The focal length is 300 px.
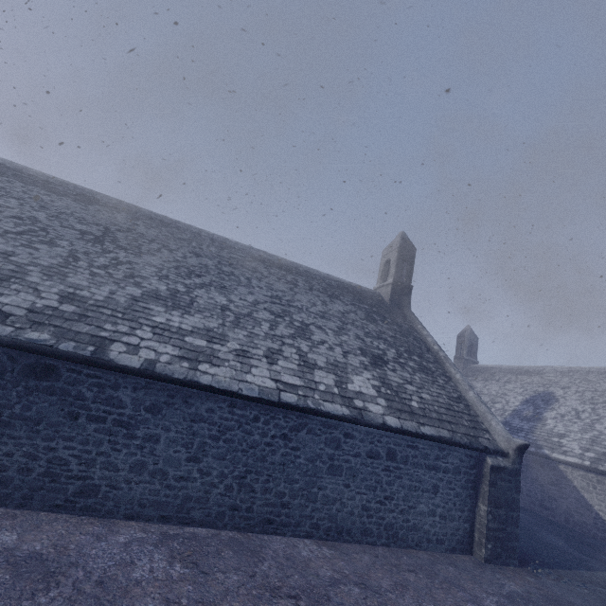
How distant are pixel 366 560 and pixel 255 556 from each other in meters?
2.66

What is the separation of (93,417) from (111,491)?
60.1 inches

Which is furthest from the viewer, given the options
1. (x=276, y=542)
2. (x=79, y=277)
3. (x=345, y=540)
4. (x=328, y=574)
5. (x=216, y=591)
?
(x=79, y=277)

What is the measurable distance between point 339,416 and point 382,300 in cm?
910

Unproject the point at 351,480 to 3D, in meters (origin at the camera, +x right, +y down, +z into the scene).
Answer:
(1.24, 4.52, 7.71)

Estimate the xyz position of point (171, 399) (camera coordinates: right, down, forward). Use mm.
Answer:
(-2908, 2131, 6719)

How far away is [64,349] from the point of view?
6113mm

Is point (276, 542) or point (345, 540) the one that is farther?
point (345, 540)

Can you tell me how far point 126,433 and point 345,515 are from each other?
550cm

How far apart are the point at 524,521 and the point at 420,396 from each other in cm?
951

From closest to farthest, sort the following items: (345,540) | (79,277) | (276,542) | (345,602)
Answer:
(345,602), (276,542), (345,540), (79,277)

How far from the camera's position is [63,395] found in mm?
6105

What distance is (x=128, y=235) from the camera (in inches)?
438

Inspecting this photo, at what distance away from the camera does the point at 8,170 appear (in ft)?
38.7

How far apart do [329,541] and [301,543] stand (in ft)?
2.76

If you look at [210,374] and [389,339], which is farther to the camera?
[389,339]

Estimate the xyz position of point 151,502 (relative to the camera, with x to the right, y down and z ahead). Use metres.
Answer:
(-3.14, 4.12, 6.26)

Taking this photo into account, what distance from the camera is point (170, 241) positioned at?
474 inches

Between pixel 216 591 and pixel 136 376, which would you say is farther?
pixel 136 376

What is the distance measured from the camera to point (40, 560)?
4.52 m

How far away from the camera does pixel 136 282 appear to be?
8844 mm

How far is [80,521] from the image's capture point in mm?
5680

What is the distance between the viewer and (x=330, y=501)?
7449 mm
